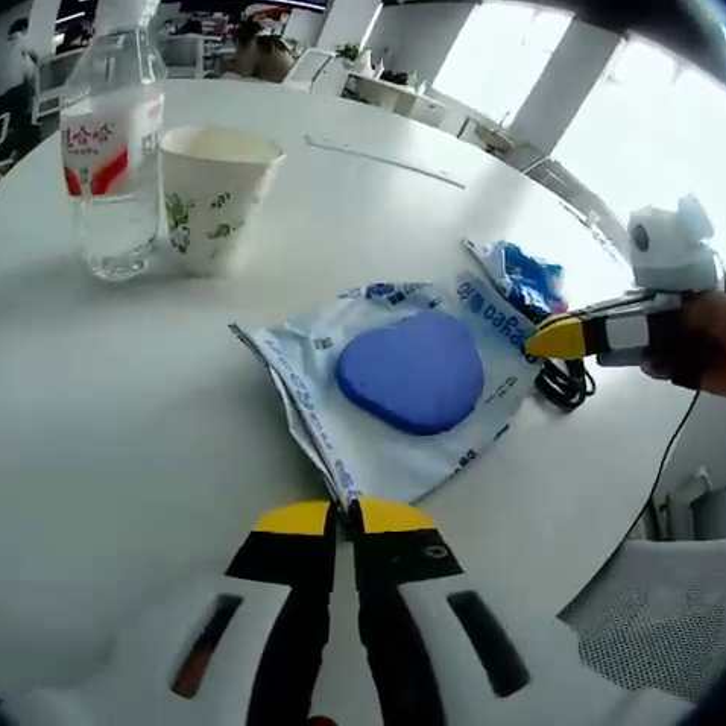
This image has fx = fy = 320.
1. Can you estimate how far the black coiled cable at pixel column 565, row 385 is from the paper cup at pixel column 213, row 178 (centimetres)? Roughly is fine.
31
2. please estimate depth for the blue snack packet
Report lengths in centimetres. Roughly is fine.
32
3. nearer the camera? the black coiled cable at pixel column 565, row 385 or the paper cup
paper cup
